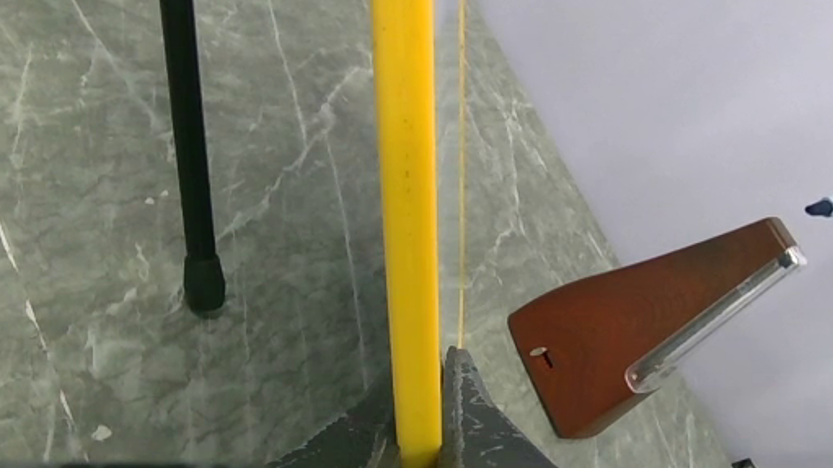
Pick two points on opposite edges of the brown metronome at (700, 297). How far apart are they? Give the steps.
Physical span: about 20.2 cm
Endpoints: (533, 382), (798, 249)
Span in the image = sqrt((798 - 533)^2 + (382 - 249)^2) = 297 px
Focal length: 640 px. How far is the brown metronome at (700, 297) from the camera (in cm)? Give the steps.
Depth = focal length * physical span / span in the image = 640 * 20.2 / 297 = 43.5 cm
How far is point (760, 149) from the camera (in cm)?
67.1
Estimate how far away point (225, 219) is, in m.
0.346
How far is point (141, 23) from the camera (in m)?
0.368
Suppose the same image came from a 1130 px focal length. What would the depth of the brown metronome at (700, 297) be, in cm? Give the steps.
Depth = focal length * physical span / span in the image = 1130 * 20.2 / 297 = 76.9 cm
